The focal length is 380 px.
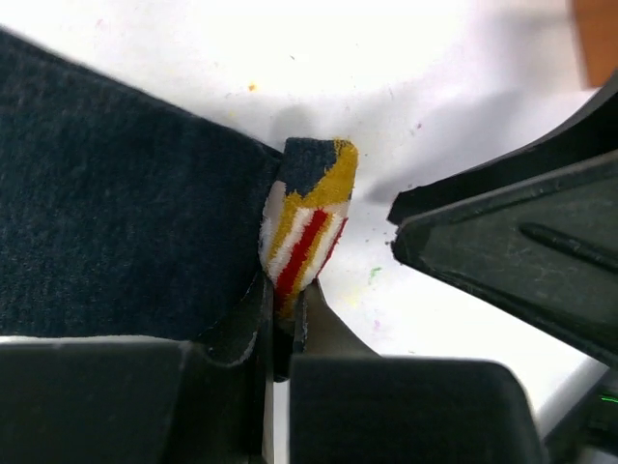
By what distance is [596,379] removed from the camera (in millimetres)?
415

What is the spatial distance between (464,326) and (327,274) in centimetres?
13.0

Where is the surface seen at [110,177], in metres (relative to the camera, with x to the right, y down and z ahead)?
(-0.062, -0.018, 0.119)

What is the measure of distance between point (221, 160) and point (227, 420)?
104 mm

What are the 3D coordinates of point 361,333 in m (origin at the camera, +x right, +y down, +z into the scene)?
(0.029, 0.053, 0.200)

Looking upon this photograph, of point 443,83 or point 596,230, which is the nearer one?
point 596,230

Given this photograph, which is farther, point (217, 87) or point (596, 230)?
point (217, 87)

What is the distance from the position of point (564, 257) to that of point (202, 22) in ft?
0.450

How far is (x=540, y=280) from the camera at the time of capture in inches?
4.15

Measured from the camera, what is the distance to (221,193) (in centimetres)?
14.0

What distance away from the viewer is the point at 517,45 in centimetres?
23.8

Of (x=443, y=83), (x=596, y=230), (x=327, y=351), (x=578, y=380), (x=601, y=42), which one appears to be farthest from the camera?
(x=578, y=380)

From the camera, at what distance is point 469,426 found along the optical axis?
0.030 m

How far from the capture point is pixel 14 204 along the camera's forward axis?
10.7 centimetres

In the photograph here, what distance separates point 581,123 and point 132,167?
0.170 meters

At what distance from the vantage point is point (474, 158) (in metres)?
0.231

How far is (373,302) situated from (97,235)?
0.135 metres

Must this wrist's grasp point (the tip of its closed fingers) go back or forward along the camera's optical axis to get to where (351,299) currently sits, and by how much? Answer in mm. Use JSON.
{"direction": "forward", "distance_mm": 42}

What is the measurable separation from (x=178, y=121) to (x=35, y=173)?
4.5cm

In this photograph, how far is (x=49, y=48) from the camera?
109 millimetres

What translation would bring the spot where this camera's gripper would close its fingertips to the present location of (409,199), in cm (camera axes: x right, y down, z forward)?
(5.1, -3.3, 1.8)

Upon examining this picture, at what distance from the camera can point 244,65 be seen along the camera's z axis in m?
0.142

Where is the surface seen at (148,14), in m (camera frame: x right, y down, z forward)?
(-0.052, -0.072, 0.121)

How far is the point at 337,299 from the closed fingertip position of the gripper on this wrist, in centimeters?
4.5

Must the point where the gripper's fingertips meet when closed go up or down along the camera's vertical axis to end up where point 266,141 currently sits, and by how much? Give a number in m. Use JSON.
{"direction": "up", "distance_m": 0.055}

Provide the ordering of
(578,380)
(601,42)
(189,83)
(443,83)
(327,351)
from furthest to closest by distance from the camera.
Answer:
(578,380) → (601,42) → (443,83) → (189,83) → (327,351)
